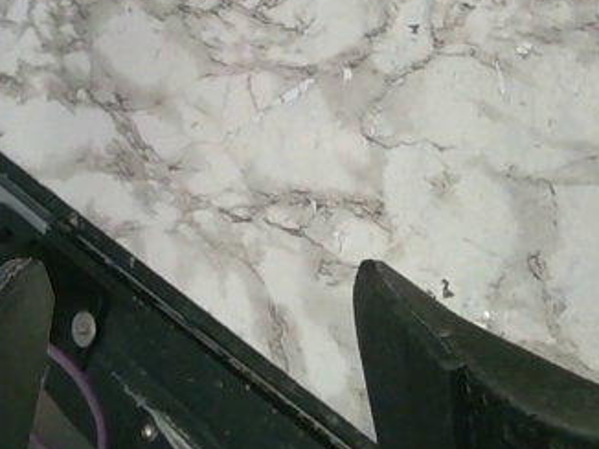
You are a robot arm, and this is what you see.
Input: Guess how far the point at x=135, y=420 is from the lens. I need it in inches.
Output: 20.5 in.
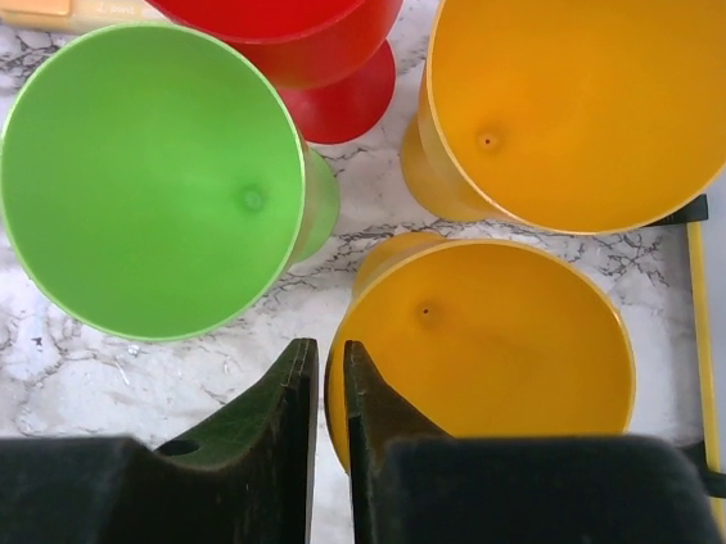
Input: Guess how far the point at x=500, y=481 is from the lens. I need it in inches.
Output: 1.2 in.
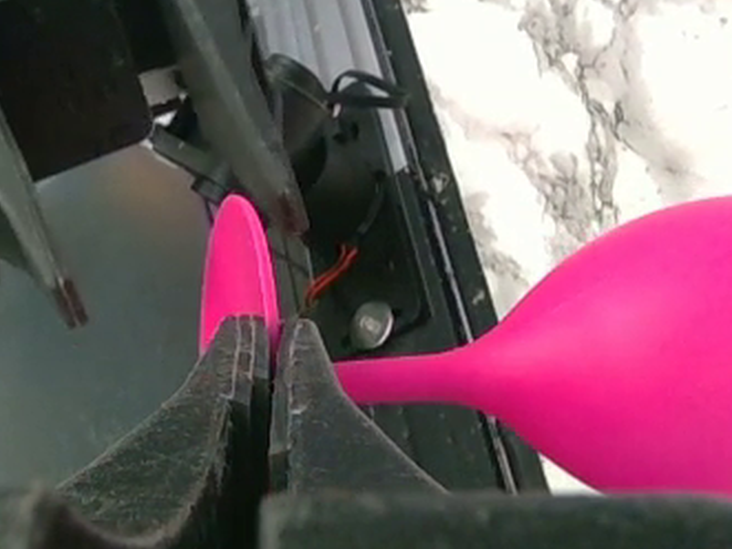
Input: Guess how far the point at x=131, y=512 is from the lens. I need it in inches.
Output: 2.7 in.
